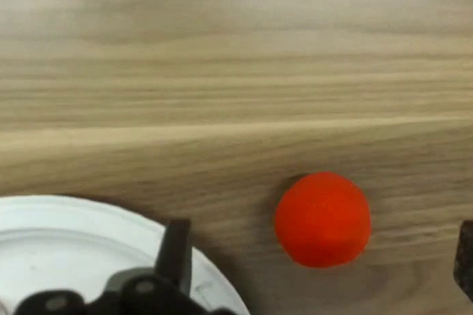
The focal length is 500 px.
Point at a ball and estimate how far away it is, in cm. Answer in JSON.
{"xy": [323, 220], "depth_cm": 21.4}
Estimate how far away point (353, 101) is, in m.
0.248
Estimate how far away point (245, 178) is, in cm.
25.3
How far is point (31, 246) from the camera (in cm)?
25.0
